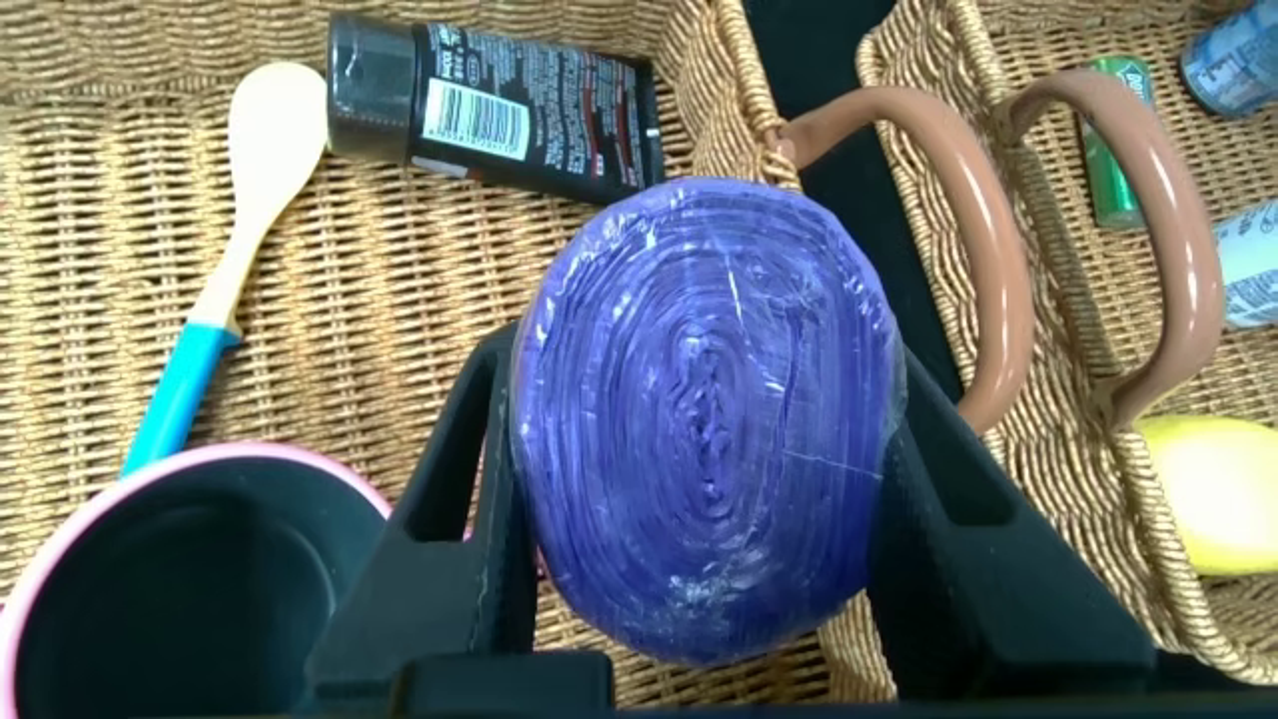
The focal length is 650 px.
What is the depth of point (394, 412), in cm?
23.5
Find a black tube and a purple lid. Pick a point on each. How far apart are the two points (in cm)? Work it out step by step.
Black tube: pixel (498, 104), depth ≈ 23.1 cm
Purple lid: pixel (699, 408), depth ≈ 8.4 cm
Offset across the image ≈ 11.2 cm
Depth offset = 23.1 − 8.4 = 14.7 cm
Distance = √(offset across the image² + depth offset²) = √(11.2² + 14.7²) = 18.5 cm
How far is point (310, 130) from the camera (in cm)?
24.0
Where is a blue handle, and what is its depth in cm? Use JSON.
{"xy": [182, 390], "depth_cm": 21.1}
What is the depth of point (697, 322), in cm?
8.4
